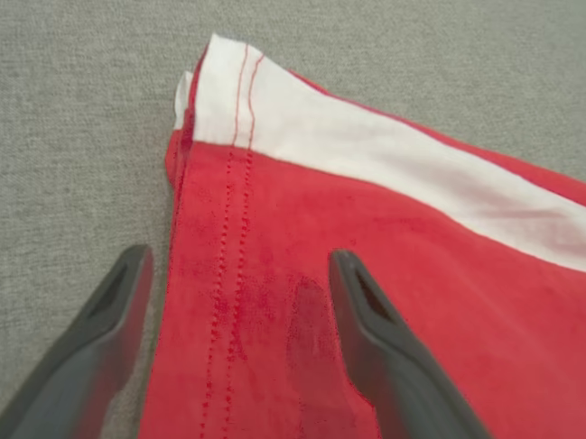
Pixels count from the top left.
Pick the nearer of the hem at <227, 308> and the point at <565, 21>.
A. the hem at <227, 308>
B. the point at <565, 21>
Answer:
A. the hem at <227, 308>
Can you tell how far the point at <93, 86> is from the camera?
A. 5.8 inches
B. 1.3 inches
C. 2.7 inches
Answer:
A. 5.8 inches
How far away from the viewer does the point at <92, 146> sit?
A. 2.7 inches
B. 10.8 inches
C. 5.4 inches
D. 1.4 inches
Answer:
C. 5.4 inches
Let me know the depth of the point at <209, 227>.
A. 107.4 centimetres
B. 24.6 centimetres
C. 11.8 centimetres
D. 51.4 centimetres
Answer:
C. 11.8 centimetres
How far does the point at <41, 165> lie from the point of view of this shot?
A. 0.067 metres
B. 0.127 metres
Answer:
B. 0.127 metres
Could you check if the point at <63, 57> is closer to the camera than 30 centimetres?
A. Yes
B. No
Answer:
A. Yes
